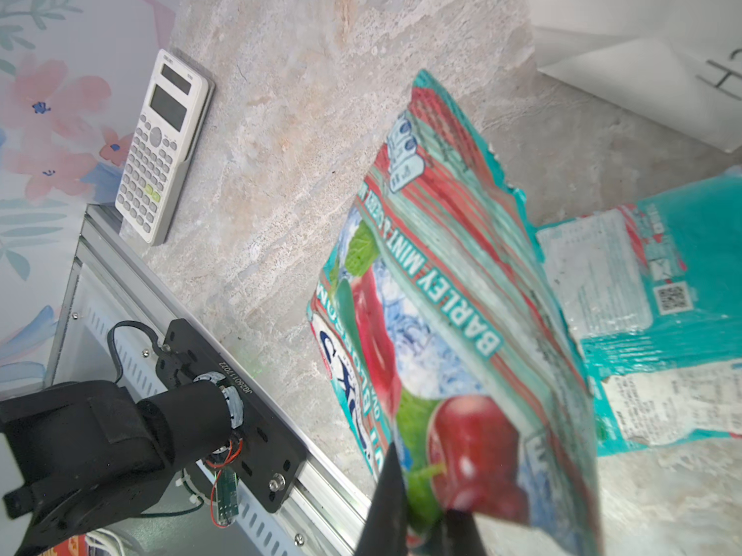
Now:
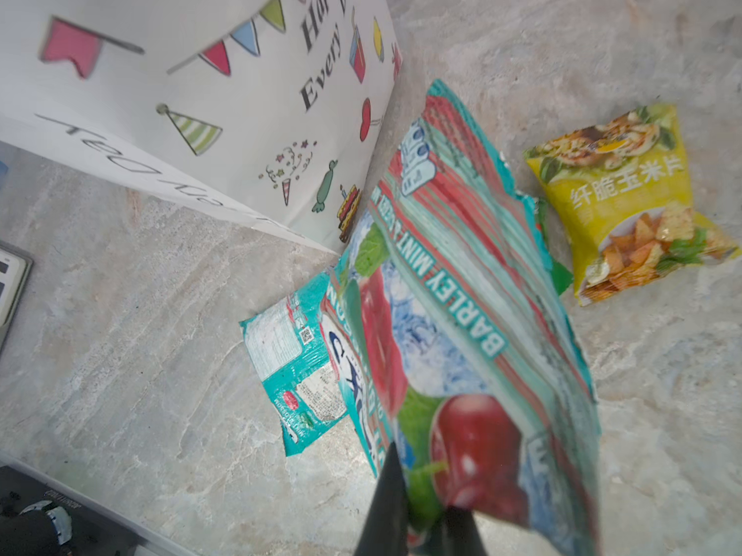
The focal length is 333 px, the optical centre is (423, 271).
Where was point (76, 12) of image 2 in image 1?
out of view
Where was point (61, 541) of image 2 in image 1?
[233, 425]
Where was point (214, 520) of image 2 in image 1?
hidden
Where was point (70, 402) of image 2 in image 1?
[247, 273]
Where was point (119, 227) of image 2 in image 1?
[321, 48]
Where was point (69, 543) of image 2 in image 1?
[240, 429]
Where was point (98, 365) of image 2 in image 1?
[279, 238]
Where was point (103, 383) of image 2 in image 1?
[283, 261]
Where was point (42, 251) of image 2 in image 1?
[226, 72]
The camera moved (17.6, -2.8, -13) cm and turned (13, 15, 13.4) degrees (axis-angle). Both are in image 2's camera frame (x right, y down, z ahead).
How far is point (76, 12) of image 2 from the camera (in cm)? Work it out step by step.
Match in image 1: out of view, so can't triangulate
Estimated depth ≈ 9.6 cm
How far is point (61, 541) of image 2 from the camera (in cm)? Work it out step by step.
Match in image 1: (233, 425)
Lens distortion: small, but non-square pixels can throw off triangulation
Estimated depth ≈ 34.5 cm
